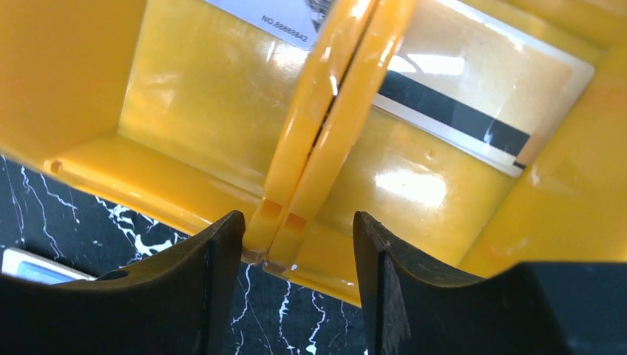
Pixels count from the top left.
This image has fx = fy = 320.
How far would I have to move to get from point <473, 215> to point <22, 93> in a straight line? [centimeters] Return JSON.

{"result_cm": 22.9}

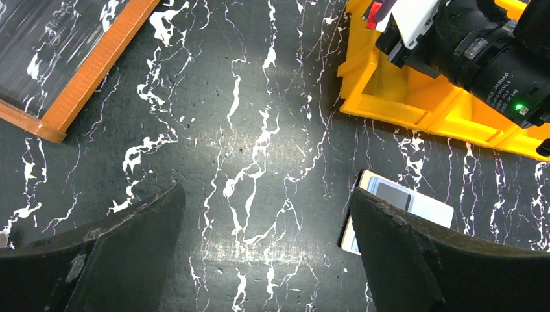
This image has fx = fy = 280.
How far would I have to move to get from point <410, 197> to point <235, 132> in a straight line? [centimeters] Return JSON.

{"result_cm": 24.4}

